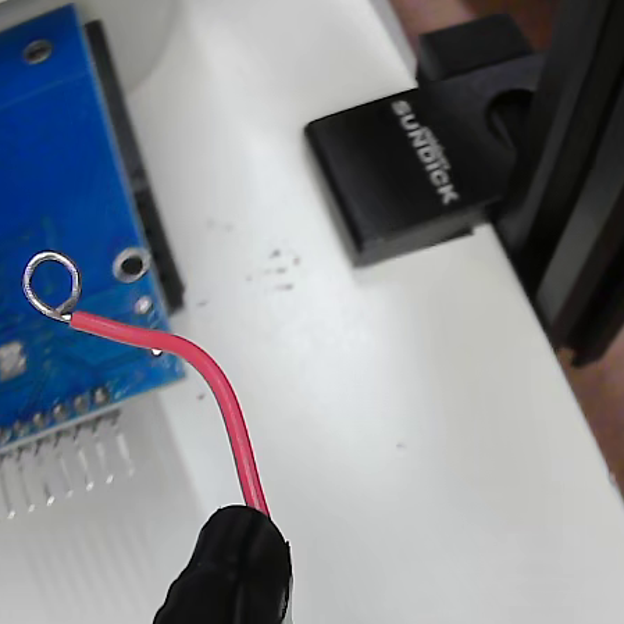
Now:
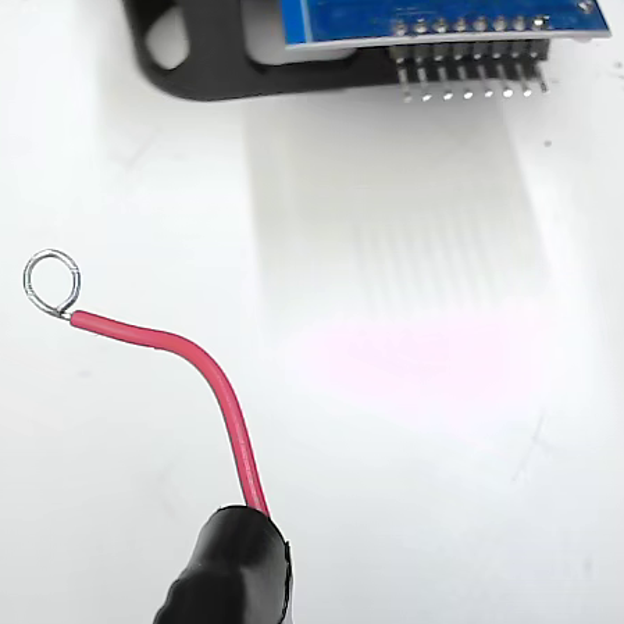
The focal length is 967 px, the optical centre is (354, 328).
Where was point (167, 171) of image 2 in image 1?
out of view
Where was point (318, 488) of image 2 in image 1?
out of view
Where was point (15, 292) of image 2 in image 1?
out of view
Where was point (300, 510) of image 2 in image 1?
out of view
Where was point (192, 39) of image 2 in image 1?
out of view
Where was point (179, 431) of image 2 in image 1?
out of view
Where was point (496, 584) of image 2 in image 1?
out of view
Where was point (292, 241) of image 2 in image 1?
out of view
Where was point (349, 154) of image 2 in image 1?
[9, 468]
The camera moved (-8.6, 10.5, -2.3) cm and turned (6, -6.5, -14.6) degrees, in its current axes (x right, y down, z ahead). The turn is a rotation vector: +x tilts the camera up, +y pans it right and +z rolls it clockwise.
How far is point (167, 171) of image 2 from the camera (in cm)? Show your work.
In image 1: out of view, so can't triangulate
Depth by eye ≈ 30.4 cm
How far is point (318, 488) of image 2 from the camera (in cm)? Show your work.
In image 1: out of view, so can't triangulate
Depth by eye ≈ 25.8 cm
